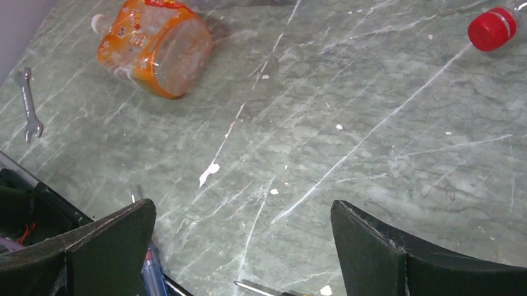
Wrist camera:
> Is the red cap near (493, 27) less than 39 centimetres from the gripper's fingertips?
yes
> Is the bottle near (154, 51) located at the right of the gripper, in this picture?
no
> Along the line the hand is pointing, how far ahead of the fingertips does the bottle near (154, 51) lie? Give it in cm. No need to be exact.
approximately 24 centimetres
